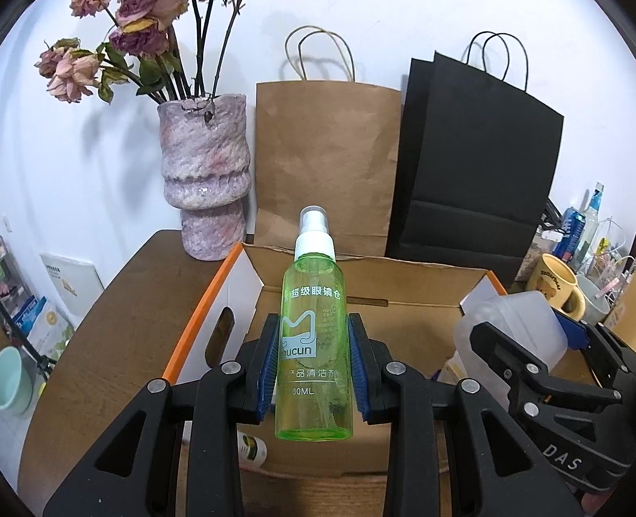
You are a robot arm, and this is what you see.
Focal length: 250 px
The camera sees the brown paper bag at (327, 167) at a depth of 12.7 in.
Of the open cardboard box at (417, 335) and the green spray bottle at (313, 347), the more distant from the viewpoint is the open cardboard box.
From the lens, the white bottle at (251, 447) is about 5.4 in away.
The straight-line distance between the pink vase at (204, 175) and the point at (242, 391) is 10.7 in.
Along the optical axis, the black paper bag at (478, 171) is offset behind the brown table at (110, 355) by 2.8 in.
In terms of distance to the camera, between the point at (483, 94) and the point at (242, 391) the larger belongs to the point at (483, 94).
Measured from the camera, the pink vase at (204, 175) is 10.7 in away.
